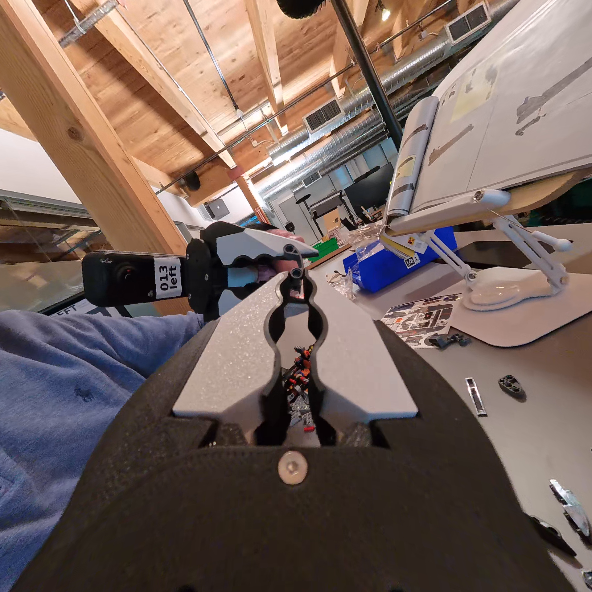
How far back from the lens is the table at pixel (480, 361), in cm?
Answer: Roughly 29.8 centimetres.
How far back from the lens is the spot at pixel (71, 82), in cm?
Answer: Roughly 82.3 centimetres.
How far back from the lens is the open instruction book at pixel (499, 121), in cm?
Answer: Roughly 27.3 centimetres.
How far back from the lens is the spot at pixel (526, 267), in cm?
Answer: Roughly 42.9 centimetres.
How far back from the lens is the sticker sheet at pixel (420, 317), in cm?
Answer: Roughly 45.5 centimetres.
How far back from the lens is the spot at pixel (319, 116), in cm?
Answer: Roughly 440.5 centimetres.
